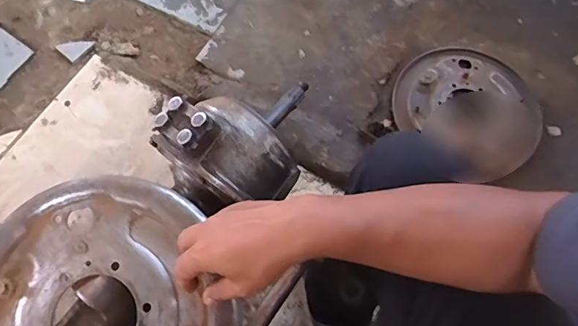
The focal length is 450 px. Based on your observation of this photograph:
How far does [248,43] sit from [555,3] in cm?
72.8

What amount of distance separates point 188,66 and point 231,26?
0.462 ft

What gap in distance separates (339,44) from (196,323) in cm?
72.5

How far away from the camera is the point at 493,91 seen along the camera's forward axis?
0.939 meters

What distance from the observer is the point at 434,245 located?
369mm

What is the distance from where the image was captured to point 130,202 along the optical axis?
50.1 centimetres

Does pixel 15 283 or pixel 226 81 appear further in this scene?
pixel 226 81

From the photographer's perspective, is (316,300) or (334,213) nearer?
(334,213)

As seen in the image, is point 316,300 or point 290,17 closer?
point 316,300

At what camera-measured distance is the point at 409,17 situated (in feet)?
3.388

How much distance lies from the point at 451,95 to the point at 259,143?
1.833 feet

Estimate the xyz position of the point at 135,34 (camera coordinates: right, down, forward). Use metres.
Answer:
(-0.356, -0.297, 1.036)

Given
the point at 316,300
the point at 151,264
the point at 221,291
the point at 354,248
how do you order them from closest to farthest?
the point at 354,248 < the point at 221,291 < the point at 151,264 < the point at 316,300

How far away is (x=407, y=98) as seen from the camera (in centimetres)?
94.5

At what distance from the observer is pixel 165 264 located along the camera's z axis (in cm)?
49.0

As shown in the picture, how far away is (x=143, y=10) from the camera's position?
3.455ft

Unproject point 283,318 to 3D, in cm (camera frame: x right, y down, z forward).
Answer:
(-1.0, 27.7, 81.4)

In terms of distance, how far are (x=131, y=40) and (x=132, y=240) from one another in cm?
67.5

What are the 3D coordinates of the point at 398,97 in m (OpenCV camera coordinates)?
(0.232, -0.139, 0.950)

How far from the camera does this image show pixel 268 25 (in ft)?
3.382

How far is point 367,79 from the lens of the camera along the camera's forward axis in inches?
38.25

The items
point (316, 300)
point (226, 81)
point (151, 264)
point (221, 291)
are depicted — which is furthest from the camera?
point (226, 81)

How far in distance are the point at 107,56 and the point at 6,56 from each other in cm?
22.0
